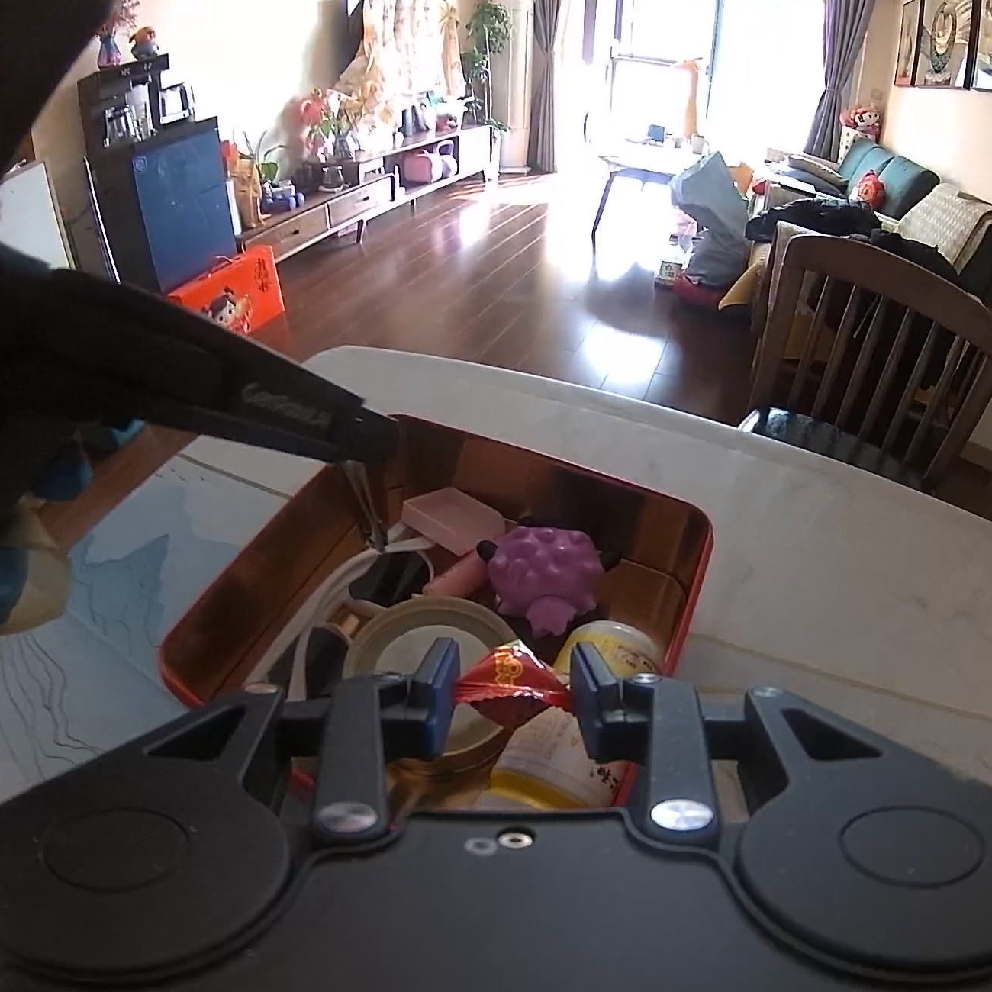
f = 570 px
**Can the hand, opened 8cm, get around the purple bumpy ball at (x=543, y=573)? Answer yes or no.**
Yes.

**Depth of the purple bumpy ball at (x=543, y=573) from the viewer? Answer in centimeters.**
24.0

